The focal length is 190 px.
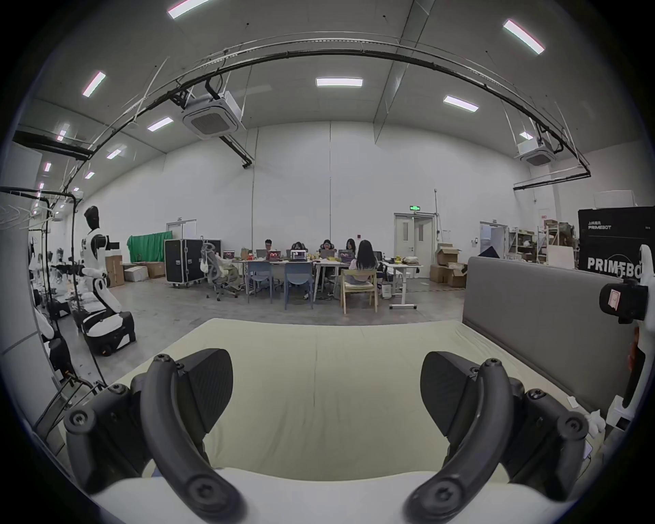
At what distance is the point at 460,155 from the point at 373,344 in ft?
26.737

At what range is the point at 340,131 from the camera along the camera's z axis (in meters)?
5.803

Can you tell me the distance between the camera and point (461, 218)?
5.949 m

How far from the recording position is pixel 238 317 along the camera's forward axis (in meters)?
2.692

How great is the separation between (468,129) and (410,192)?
12.159 feet

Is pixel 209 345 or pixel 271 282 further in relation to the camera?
pixel 271 282

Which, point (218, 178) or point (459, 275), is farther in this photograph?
point (218, 178)

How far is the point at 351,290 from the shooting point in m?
3.096

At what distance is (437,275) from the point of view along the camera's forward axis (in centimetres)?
548.6

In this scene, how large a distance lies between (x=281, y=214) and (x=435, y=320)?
5.296 meters

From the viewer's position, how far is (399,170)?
19.292ft

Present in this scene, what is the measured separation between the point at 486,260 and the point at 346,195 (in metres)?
5.433

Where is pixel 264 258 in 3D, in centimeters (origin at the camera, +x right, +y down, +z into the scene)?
(-145.5, -9.6, 433.0)

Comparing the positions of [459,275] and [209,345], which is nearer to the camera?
[209,345]

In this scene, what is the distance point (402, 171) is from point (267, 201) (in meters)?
4.687

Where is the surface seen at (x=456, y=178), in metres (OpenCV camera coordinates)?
(4.819, -3.156, 5.793)

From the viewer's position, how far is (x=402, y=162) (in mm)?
5845

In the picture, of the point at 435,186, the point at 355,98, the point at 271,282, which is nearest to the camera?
the point at 271,282

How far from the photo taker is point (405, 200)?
235.29 inches

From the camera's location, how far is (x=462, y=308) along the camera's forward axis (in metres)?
2.948

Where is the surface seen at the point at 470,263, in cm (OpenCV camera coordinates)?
(108.0, 0.5, 122.0)

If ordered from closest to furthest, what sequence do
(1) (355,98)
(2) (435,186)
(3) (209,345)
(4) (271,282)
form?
1. (3) (209,345)
2. (4) (271,282)
3. (1) (355,98)
4. (2) (435,186)

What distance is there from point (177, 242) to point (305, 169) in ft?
14.815
